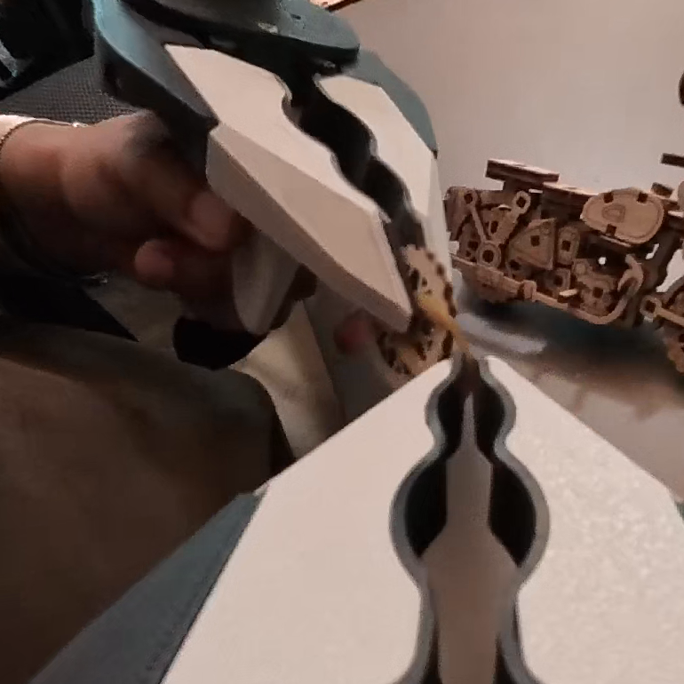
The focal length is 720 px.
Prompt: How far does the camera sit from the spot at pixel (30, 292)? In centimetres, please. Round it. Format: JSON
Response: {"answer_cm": 35}

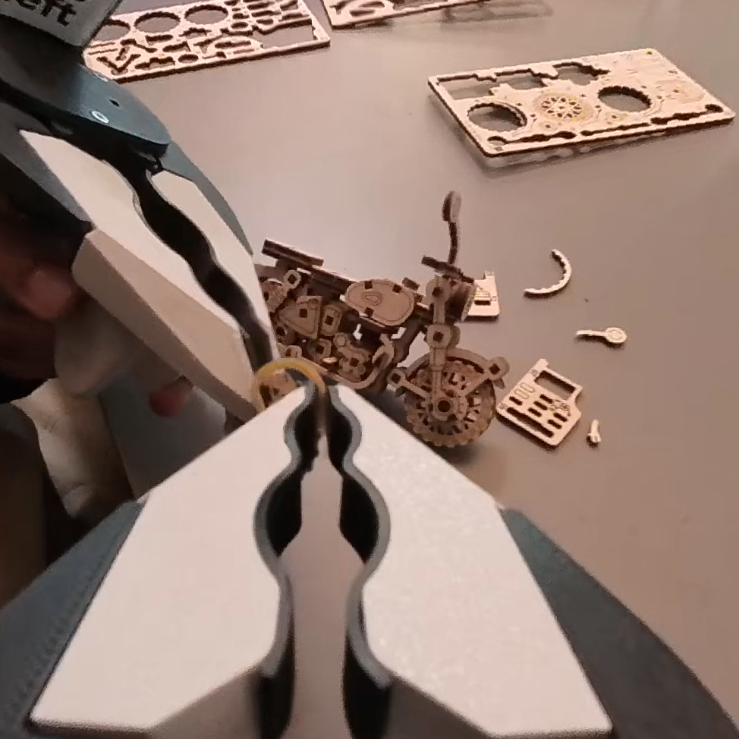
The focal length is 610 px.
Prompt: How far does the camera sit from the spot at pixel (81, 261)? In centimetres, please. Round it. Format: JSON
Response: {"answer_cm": 16}

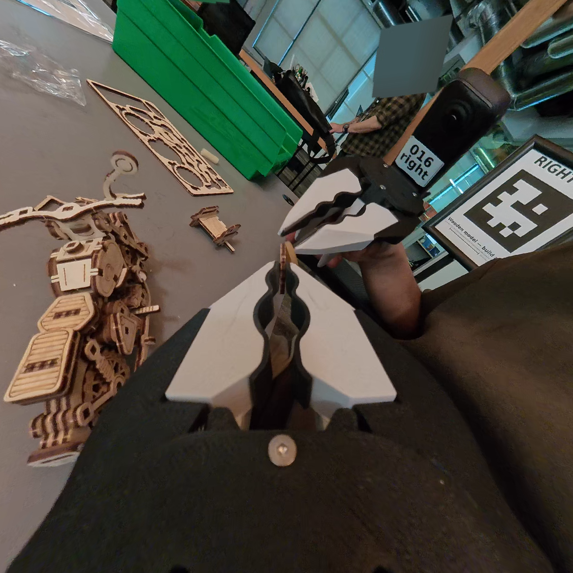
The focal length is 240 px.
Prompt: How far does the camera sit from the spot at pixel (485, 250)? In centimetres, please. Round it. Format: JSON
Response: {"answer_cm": 62}

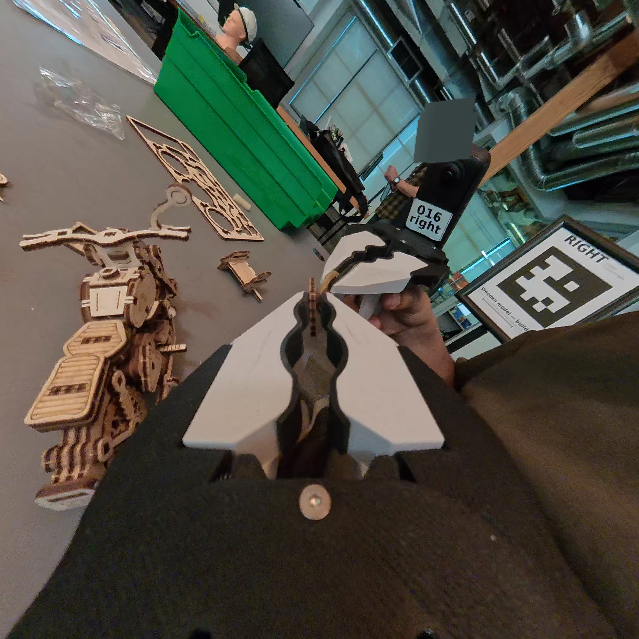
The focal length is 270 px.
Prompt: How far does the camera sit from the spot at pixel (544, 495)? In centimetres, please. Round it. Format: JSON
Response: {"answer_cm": 16}

